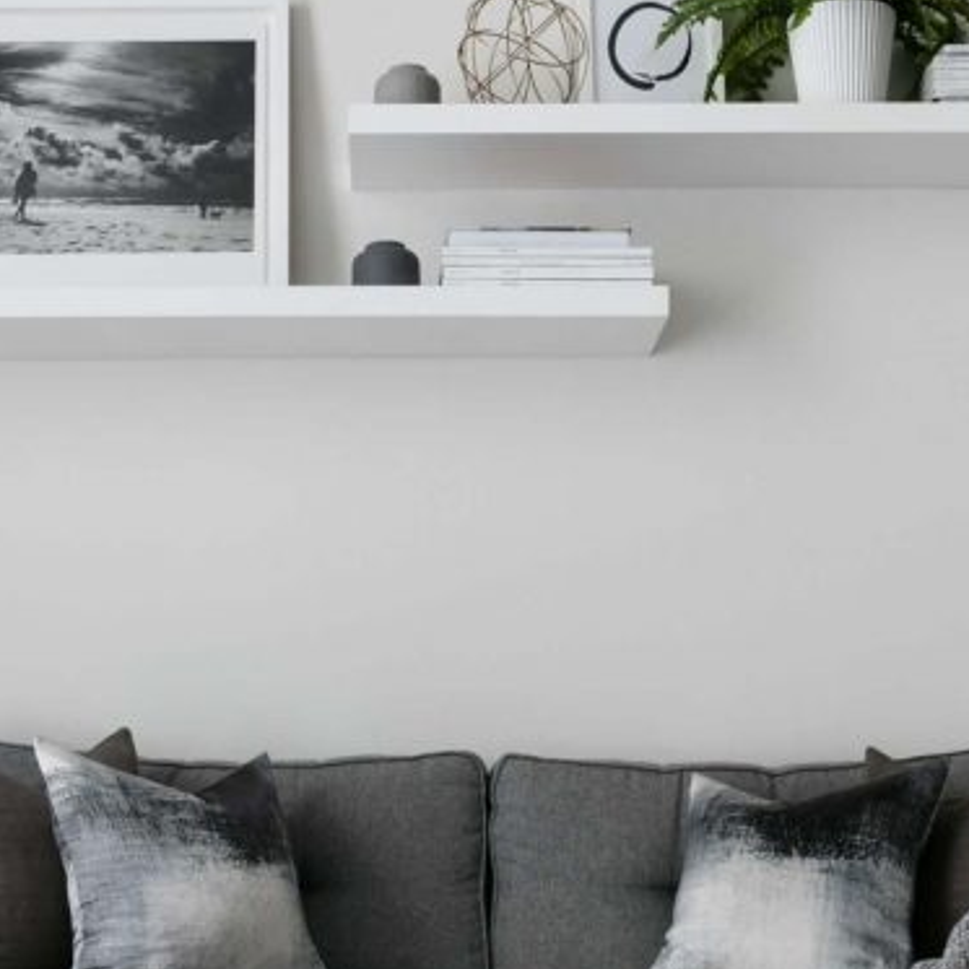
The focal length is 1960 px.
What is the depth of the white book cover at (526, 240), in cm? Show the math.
Endpoints: (443, 241), (634, 240)
Real size ≈ 33.1 cm
Size in pixels = √((634 - 443)² + (241 - 240)²) = 191 px
Distance from the camera = focal length × real size / size in pixels = 1960 × 33.1 / 191 = 339.7 cm
